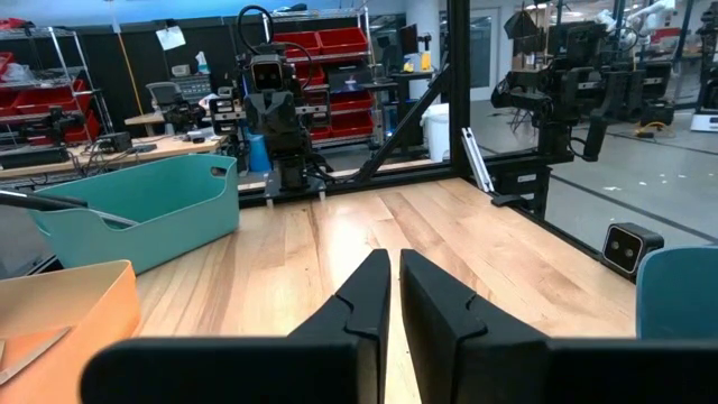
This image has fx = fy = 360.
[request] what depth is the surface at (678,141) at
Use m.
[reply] 4.181 metres, roughly.
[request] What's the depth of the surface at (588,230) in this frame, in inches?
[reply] Maybe 93.1 inches.
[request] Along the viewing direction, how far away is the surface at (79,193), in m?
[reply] 0.573 metres.
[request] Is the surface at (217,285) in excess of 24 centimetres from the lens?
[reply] yep
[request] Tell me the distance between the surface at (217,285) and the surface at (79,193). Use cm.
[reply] I get 30.7 centimetres.
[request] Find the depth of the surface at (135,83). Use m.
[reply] The camera is 4.608 metres from the surface at (135,83).
